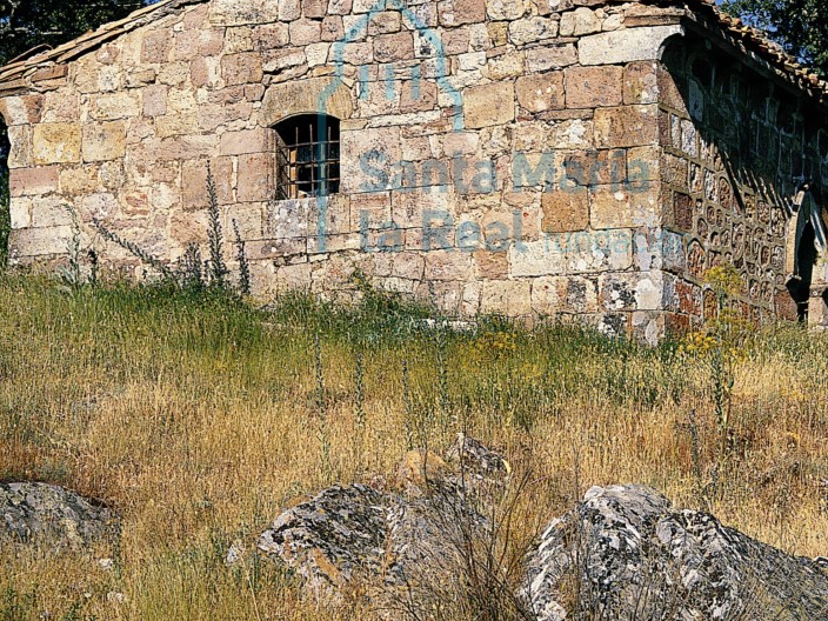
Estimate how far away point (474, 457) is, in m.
8.070
